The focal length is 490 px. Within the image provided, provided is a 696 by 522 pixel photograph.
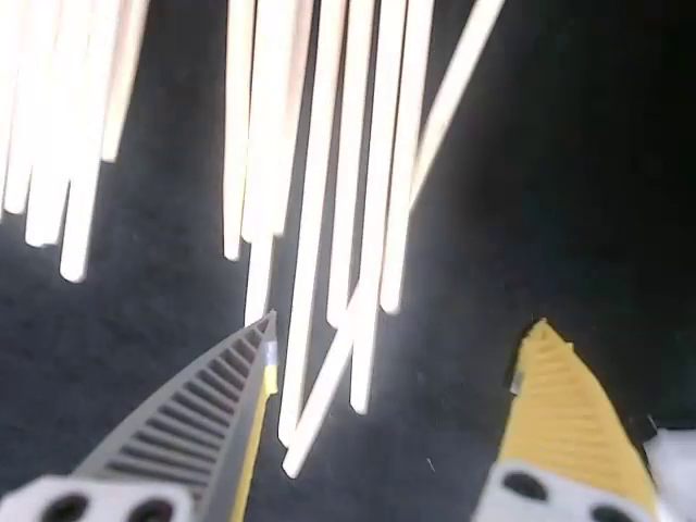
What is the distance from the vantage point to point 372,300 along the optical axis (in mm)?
158

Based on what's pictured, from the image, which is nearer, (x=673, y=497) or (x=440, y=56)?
(x=440, y=56)

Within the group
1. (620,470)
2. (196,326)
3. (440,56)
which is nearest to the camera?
(620,470)

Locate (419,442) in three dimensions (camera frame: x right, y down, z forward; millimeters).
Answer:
(31, 69, 184)

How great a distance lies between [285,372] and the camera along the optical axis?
0.17m

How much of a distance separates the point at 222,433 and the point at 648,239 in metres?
0.14

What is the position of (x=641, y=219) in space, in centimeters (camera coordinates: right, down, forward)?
(9.1, -1.1, 14.8)

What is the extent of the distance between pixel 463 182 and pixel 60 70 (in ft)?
0.36

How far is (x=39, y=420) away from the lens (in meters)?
0.17

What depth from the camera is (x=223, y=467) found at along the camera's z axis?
83 millimetres

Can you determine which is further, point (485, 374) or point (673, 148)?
point (485, 374)

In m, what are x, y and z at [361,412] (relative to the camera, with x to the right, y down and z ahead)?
(0.009, 0.056, 0.177)

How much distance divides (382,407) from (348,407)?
0.01 m

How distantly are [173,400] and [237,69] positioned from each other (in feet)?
0.27

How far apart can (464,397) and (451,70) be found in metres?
0.11

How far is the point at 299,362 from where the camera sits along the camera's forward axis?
16.8 cm

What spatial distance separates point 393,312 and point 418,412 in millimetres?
43

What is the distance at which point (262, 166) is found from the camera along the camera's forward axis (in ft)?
0.45

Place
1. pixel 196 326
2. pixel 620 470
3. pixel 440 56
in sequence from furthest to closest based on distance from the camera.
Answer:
pixel 196 326, pixel 440 56, pixel 620 470

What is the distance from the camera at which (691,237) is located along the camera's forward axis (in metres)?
0.15

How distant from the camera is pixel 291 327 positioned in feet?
0.53

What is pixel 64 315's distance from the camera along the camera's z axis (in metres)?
0.15
